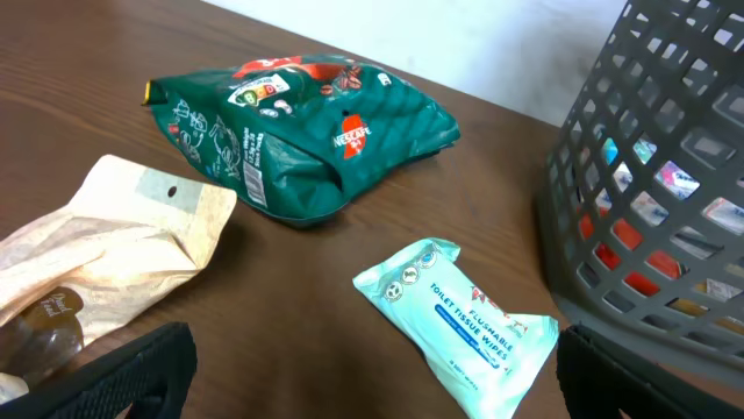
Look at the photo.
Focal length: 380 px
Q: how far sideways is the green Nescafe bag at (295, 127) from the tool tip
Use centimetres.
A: left: 5.7 cm
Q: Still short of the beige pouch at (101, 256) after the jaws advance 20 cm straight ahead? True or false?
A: false
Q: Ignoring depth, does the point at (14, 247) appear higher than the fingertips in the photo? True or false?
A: true
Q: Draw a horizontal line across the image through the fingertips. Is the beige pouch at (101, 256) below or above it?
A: above
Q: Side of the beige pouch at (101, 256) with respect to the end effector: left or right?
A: left
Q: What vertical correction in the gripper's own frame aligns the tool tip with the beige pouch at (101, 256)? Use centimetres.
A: down: 3.4 cm
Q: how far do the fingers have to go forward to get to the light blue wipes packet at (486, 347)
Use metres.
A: ~0.092 m
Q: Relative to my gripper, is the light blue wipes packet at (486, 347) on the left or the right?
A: right
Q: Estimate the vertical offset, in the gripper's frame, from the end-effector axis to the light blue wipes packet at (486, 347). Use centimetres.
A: down: 9.6 cm
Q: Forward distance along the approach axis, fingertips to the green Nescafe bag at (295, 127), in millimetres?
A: ~204 mm
